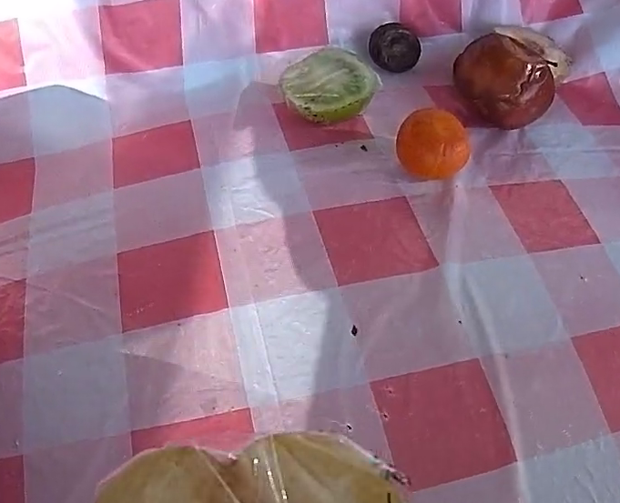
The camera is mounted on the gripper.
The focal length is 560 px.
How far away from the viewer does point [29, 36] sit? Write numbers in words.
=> thirty-three centimetres
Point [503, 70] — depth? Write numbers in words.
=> thirty-four centimetres
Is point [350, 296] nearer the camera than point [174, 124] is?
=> yes
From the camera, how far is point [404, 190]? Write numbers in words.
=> thirty-three centimetres
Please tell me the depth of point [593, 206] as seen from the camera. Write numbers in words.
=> thirty-four centimetres
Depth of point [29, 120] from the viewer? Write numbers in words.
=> thirty-six centimetres
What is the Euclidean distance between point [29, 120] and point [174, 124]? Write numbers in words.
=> ten centimetres
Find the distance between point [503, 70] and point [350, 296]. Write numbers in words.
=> nineteen centimetres
